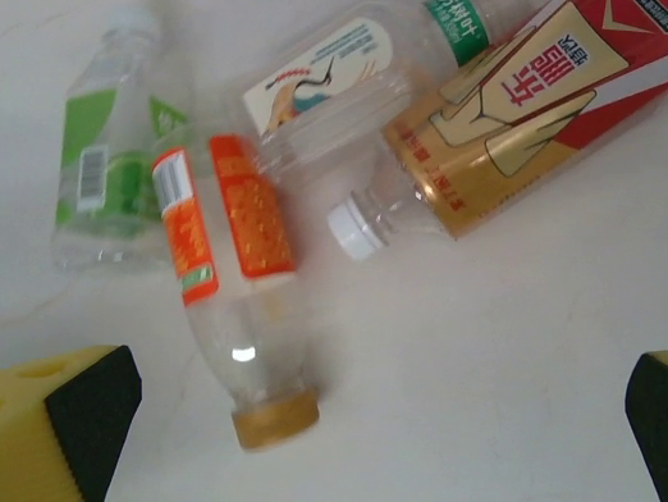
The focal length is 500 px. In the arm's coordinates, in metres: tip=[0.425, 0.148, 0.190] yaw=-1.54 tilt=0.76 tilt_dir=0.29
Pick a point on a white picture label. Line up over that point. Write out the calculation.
White picture label: pixel (339, 67)
Where the gripper would land: (458, 346)
Gap right in the picture ≈ -0.047 m
Gap up in the picture ≈ 0.129 m
Picture right, in the arm's axes = (cos(yaw), sin(yaw)) = (cos(-1.54), sin(-1.54)) = (0.031, -1.000)
Picture up, in the arm's axes = (-sin(yaw), cos(yaw)) = (1.000, 0.031)
Move = gap right × picture right + gap up × picture up = -0.047 × (0.031, -1.000) + 0.129 × (1.000, 0.031) = (0.128, 0.051) m
New position = tip + move = (0.425, 0.148) + (0.128, 0.051) = (0.553, 0.199) m
Distance to move = √(0.128² + 0.051²) = 0.138 m
Lined up before the move (within 0.02 m)? 0.138 ≥ 0.02, so no
